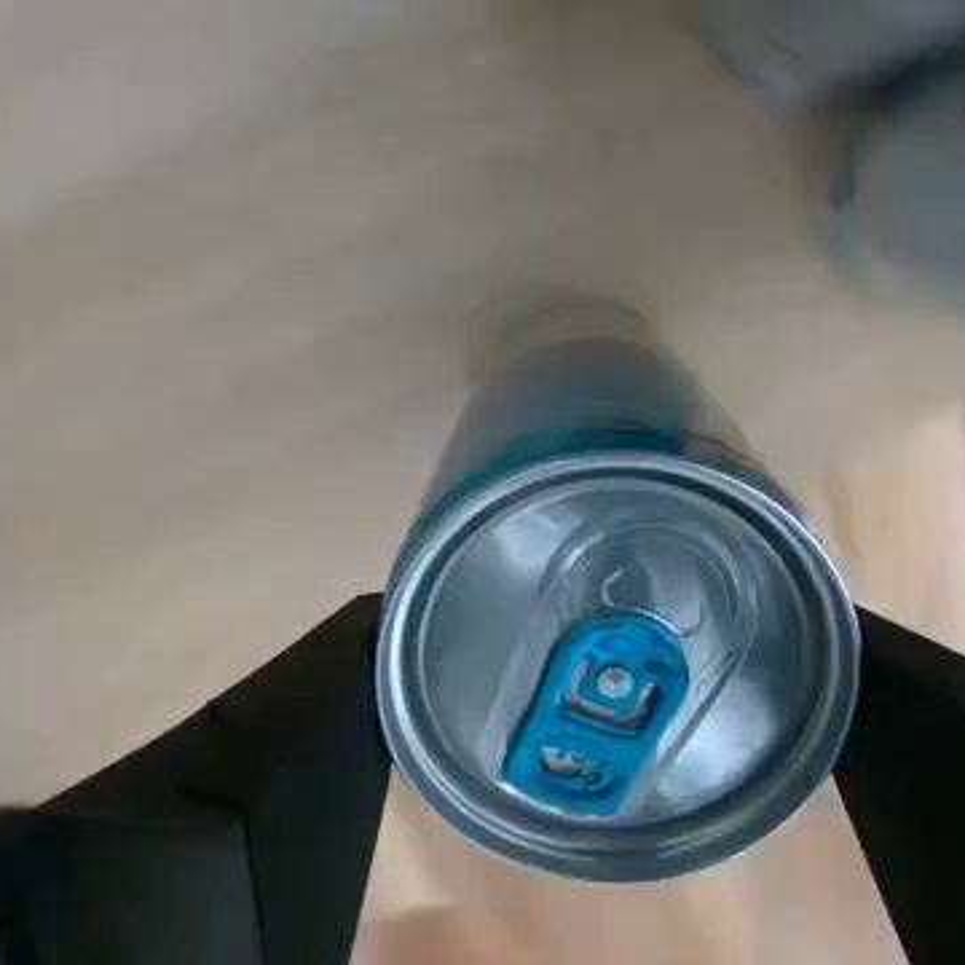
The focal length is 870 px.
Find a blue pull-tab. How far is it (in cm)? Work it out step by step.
Location: (615, 682)
Edges: (540, 682), (657, 741)
Span in the image = √((657 - 540)² + (741 - 682)²) = 131 px
True span ≈ 1.4 cm
Distance from the camera = focal length × true span / span in the image = 870 × 1.4 / 131 = 9.3 cm
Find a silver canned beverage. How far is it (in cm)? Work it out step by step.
Location: (620, 625)
Edges: (414, 787), (764, 476)
Span in the image = √((764 - 414)² + (787 - 476)²) = 468 px
True span ≈ 4.9 cm
Distance from the camera = focal length × true span / span in the image = 870 × 4.9 / 468 = 9.1 cm
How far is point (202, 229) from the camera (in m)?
0.207
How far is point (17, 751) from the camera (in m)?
0.244
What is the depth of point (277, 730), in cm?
6.9
